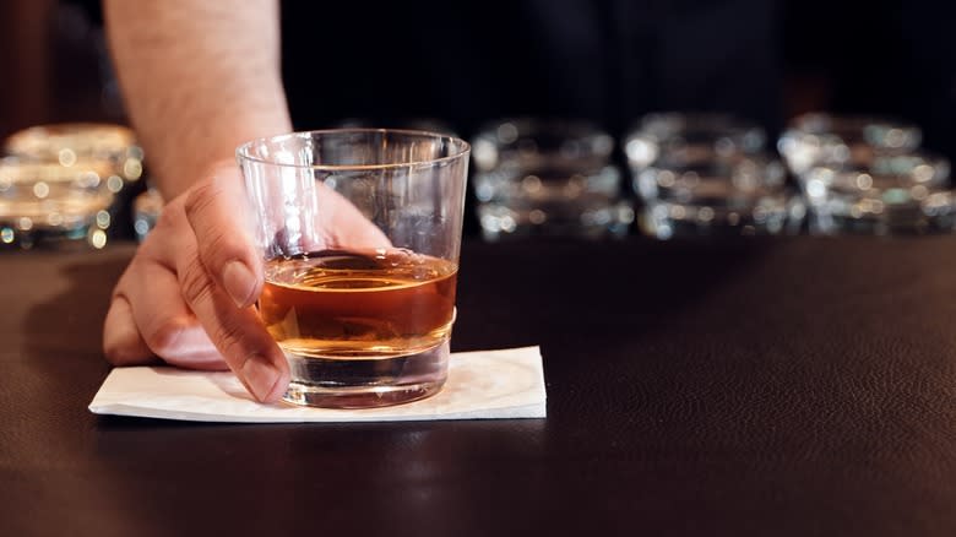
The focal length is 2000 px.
the whiskey glass seen at (359, 259) overall length (centimeters) ... 9.9
the white paper napkin seen at (233, 402) end-to-end length (centimeters) ... 16.2
the white paper napkin seen at (233, 402) depth (centimeters) ... 71.1
the whiskey glass seen at (359, 259) depth value (centimeters) ... 72.1
